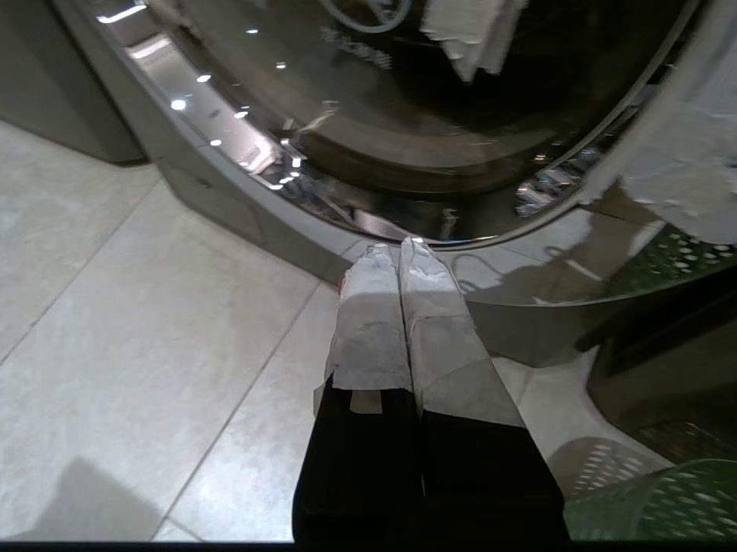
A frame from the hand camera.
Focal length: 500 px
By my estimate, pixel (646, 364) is 53.3 cm from the camera.
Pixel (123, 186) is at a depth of 80.9 cm.
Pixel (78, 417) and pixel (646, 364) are 71.1 cm apart.
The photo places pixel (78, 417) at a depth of 65.9 cm.
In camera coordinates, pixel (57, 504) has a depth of 61.5 cm.
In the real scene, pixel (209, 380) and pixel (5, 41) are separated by 50.4 cm, point to point.
